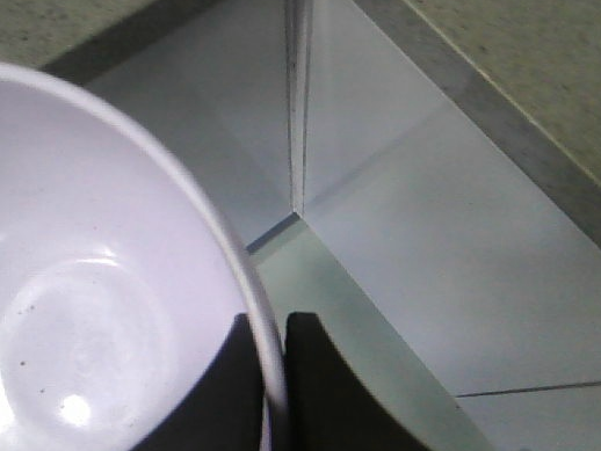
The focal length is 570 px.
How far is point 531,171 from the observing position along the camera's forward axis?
357 millimetres

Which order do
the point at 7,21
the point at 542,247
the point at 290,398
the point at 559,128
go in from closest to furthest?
the point at 290,398
the point at 559,128
the point at 7,21
the point at 542,247

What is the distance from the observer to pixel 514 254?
1.560 feet

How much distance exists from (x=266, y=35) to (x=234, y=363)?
467 millimetres

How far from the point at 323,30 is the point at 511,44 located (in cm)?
18.4

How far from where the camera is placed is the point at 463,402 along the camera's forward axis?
0.890 metres

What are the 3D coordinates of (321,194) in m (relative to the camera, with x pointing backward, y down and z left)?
(-0.813, -0.044, -0.030)

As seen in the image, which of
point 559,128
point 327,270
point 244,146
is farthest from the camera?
point 327,270

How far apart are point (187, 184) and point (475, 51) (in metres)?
0.286

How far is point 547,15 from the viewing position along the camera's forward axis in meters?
0.354

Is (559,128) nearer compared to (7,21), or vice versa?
(559,128)

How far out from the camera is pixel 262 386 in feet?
0.305

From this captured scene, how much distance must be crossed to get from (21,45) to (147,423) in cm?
29.7

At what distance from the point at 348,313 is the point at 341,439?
1041mm

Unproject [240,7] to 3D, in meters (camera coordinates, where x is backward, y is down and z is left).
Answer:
(-0.456, -0.174, 0.048)

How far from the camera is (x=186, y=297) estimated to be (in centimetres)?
14.8

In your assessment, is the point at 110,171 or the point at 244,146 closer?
the point at 110,171

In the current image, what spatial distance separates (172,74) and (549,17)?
27.7cm

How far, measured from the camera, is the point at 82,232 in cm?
15.6

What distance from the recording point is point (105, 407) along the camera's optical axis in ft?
0.519

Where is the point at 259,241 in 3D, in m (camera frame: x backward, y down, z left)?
(-1.058, 0.030, 0.076)

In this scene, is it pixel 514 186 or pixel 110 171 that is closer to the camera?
pixel 110 171

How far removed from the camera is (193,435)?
0.242 ft
